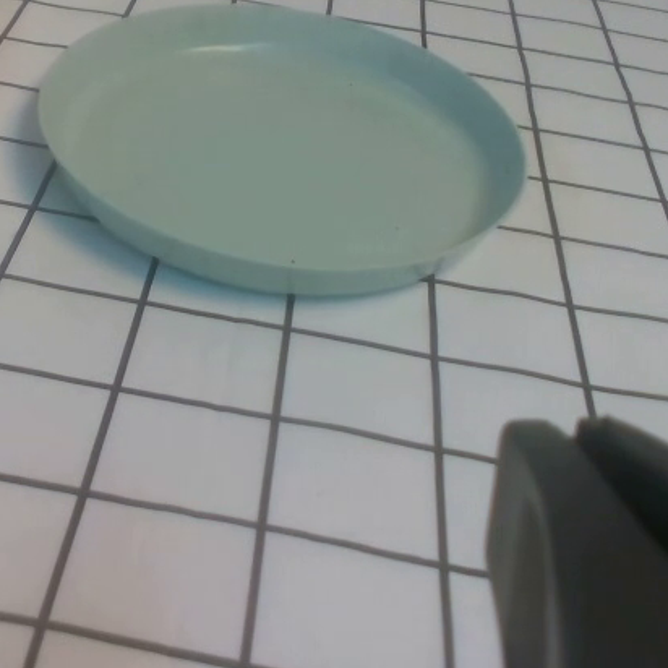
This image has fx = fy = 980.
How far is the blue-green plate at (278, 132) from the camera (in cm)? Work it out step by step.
Actual size ≈ 18.8 cm
Edge pixels: (37, 102), (517, 198)
Size in pixels = √((517 − 37)² + (198 − 102)²) = 490 px
Depth = focal length × actual size ÷ size in pixels = 980 × 18.8 ÷ 490 = 37.6 cm
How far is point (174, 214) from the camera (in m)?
0.370
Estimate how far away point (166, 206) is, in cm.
37.3
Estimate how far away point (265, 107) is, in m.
0.429
